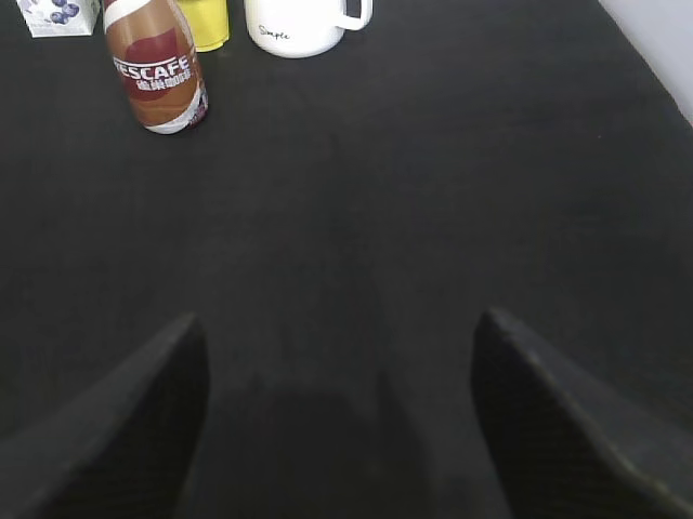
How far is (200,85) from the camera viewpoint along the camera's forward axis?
0.350m

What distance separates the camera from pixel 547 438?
7.8 centimetres

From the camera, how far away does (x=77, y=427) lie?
70 millimetres
